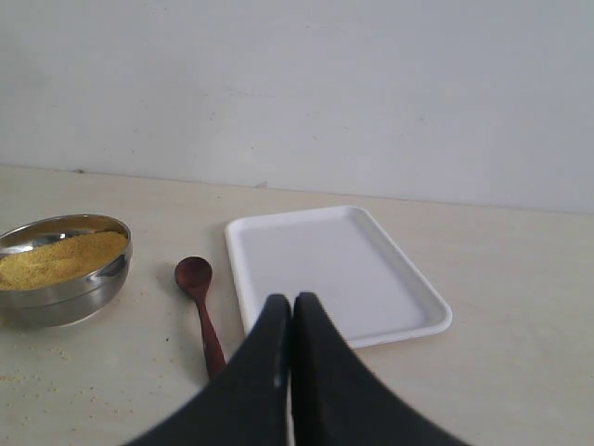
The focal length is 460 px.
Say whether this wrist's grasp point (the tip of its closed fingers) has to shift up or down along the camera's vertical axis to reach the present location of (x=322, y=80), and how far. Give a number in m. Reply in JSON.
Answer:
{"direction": "up", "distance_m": 0.204}

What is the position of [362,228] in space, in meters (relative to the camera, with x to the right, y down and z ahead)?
(0.091, 0.033, 0.617)

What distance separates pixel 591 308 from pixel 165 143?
2.018 feet

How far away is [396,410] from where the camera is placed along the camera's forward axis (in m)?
0.069

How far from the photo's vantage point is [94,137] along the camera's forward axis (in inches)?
30.33

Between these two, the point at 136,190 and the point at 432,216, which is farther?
the point at 136,190

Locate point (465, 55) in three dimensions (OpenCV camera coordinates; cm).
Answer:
(21.6, -18.8, 58.4)

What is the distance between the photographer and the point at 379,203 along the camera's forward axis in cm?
69.1

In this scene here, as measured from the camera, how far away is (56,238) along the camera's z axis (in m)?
0.503

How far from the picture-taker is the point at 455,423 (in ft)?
1.132

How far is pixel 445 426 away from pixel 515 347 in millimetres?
120

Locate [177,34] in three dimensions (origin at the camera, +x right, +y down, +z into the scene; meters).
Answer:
(-0.167, -0.240, 0.654)

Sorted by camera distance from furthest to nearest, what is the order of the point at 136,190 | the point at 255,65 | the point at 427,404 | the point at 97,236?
the point at 136,190
the point at 255,65
the point at 97,236
the point at 427,404

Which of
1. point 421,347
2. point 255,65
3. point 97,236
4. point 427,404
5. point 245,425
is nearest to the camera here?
point 245,425

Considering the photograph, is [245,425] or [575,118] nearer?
[245,425]

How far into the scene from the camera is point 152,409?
1.174 feet

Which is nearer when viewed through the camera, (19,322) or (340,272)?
(19,322)

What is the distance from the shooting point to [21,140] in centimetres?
80.6

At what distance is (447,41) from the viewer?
0.580 meters

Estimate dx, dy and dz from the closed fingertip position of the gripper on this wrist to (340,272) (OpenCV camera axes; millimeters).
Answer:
(52, 47, 403)

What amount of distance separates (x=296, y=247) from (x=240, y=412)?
50.6cm

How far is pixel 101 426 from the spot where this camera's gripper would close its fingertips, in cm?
29.8

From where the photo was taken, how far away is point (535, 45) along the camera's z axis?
1.844ft

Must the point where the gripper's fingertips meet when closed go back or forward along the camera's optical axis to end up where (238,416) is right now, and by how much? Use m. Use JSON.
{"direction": "back", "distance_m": 0.054}

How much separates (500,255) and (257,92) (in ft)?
1.293

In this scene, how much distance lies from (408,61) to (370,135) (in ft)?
0.369

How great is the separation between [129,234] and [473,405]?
35.1 centimetres
